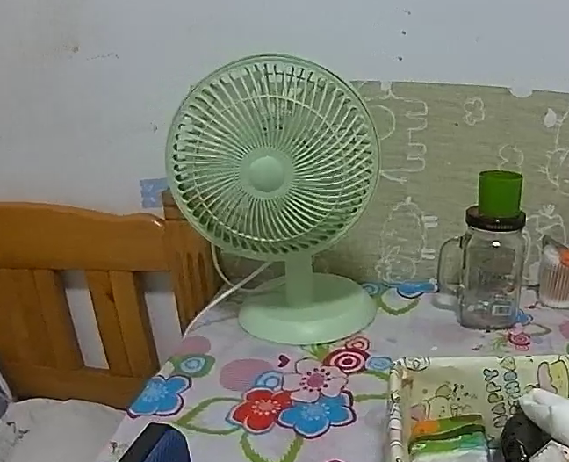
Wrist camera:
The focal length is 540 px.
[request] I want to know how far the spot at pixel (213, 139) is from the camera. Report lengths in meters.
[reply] I'd say 0.519 meters.
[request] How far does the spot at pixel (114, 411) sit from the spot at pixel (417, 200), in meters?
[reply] That's roughly 0.494 meters.
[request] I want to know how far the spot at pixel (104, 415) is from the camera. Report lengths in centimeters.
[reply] The depth is 63.4 centimeters.
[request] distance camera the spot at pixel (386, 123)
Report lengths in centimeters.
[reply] Depth: 70.0 centimeters.
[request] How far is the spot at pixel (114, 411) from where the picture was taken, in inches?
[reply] 25.7 inches.
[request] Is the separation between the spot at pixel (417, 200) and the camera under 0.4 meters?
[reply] no
